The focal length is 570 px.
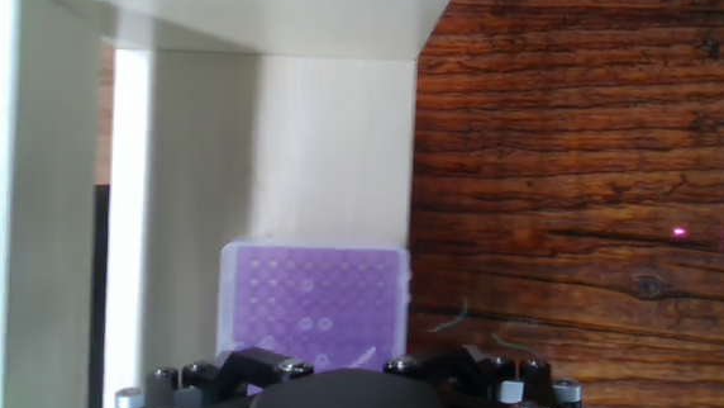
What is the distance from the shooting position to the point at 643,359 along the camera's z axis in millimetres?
599

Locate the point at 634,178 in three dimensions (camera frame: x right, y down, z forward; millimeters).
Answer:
(279, -27, 588)

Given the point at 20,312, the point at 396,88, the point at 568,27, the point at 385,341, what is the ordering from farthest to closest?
1. the point at 568,27
2. the point at 396,88
3. the point at 385,341
4. the point at 20,312

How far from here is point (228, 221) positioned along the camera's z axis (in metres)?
0.324

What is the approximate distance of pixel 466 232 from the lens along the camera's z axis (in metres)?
0.591

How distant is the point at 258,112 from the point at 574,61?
1.280ft

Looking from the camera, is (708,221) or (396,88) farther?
(708,221)

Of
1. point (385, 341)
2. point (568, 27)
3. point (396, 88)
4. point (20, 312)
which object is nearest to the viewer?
point (20, 312)

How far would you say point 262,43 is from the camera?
0.293m

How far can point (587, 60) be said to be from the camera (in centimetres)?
58.2

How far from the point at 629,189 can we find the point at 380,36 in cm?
42.0

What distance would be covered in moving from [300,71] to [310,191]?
0.223ft

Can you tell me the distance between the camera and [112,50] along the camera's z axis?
329mm

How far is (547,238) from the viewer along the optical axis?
59.0 cm

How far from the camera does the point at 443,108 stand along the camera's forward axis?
23.01 inches

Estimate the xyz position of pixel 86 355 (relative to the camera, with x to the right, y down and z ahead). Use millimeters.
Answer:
(-137, 75, 287)

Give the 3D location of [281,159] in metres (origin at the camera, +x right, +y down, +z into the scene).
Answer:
(-0.046, -0.025, 0.322)

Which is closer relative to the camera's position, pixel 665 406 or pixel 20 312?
pixel 20 312

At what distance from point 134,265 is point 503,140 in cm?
39.1

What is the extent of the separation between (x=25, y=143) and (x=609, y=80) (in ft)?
1.767

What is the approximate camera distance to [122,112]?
320 mm

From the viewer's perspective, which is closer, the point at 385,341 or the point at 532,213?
the point at 385,341

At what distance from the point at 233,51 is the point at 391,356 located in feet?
0.602
